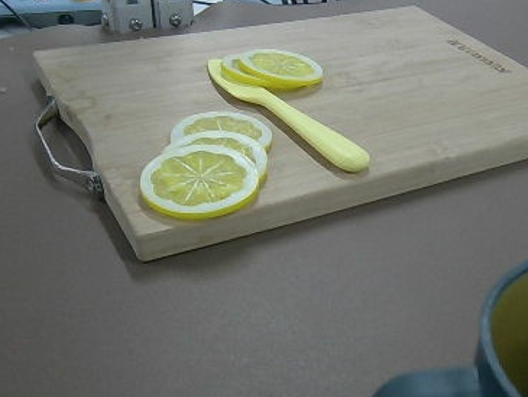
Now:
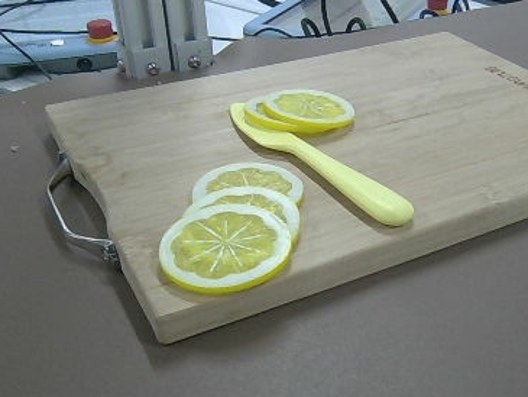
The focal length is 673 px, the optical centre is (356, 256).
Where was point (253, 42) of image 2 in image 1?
[233, 6]
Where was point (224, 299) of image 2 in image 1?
[198, 224]
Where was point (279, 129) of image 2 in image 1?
[253, 84]
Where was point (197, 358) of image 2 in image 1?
[172, 274]
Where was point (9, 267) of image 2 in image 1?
[1, 192]
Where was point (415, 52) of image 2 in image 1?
[384, 23]
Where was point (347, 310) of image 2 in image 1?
[307, 242]
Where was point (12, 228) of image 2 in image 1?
[3, 159]
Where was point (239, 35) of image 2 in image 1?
out of view
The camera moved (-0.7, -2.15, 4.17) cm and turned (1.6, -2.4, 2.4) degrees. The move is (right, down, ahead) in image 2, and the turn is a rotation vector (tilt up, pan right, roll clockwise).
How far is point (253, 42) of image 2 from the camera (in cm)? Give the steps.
In image 1: (233, 6)
Lens distortion: small
Corrected for the turn = (233, 6) rotated by (-1.6, 2.4, -2.4) degrees = (253, 34)
Shift in y = 34 - 42 = -8 px, too small to triangulate
Depth by eye ≈ 57.0 cm
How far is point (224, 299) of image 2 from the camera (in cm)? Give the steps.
In image 1: (198, 224)
Lens distortion: small
Corrected for the turn = (198, 224) rotated by (-1.6, 2.4, -2.4) degrees = (227, 249)
Shift in y = 249 - 299 = -50 px
Pixels from centre = 249 - 256 = -7 px
Depth = (focal length · move down - pixels from centre · move ahead) / shift = (673 · (-2.15) - (-7) · 4.17) / (-50) = (-1446.95 - (-29.19)) / (-50) = -1417.76 / (-50) = 28.4 cm
